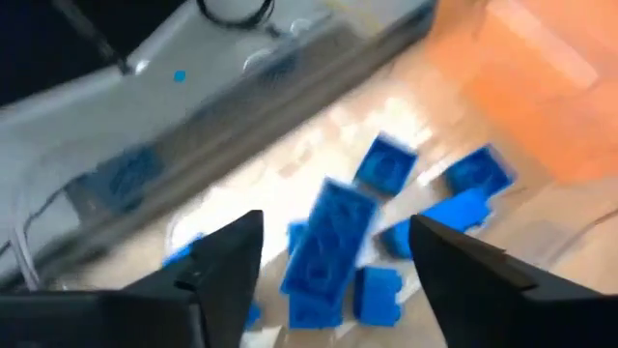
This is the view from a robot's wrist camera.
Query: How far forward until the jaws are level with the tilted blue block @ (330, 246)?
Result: About 6.6 cm.
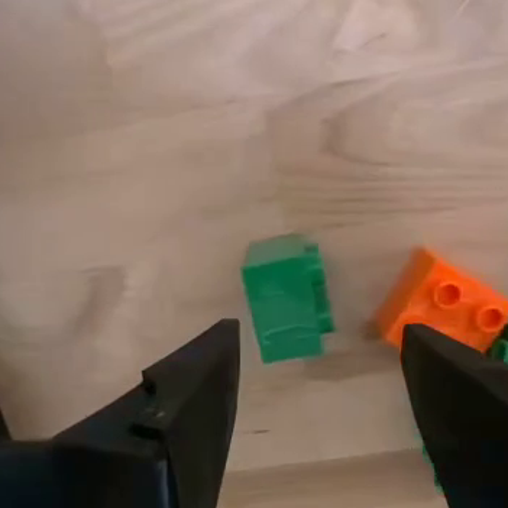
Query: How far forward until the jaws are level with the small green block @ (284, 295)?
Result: About 3.3 cm.
